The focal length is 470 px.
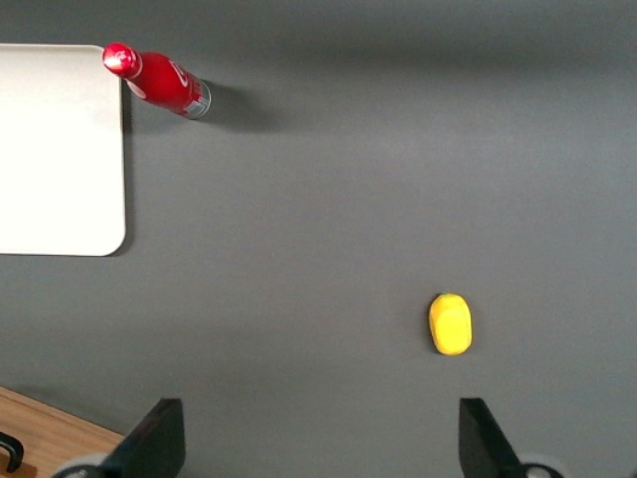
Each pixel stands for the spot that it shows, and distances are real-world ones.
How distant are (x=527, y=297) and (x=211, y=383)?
44.1 cm

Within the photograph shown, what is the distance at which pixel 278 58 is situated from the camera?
1.951 ft

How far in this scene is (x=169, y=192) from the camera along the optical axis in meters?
0.62

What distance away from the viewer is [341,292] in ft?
2.03

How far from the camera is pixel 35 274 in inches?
25.40

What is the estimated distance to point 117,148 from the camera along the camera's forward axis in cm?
62.1

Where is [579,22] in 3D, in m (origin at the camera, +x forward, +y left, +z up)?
(0.565, -0.325, 0.271)

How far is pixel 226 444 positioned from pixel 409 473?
0.848ft

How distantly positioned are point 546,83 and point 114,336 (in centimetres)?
65.7

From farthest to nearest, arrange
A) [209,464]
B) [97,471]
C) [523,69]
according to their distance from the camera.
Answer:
[209,464], [523,69], [97,471]

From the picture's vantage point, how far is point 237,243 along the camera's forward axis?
2.040 feet

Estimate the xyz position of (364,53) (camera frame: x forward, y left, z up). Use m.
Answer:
(0.587, -0.058, 0.232)

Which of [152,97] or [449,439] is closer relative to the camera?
[152,97]

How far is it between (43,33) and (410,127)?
1.580 feet

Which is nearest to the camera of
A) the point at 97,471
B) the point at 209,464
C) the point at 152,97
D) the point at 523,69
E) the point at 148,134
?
the point at 97,471

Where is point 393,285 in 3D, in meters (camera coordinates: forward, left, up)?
(0.613, -0.100, -0.062)

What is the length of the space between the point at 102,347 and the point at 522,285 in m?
0.57

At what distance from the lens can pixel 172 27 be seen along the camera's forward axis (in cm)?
60.1

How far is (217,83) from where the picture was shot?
60.3 centimetres

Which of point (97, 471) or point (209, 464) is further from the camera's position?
point (209, 464)

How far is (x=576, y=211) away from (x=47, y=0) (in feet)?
2.38

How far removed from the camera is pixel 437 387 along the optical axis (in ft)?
2.04

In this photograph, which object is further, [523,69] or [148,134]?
[148,134]
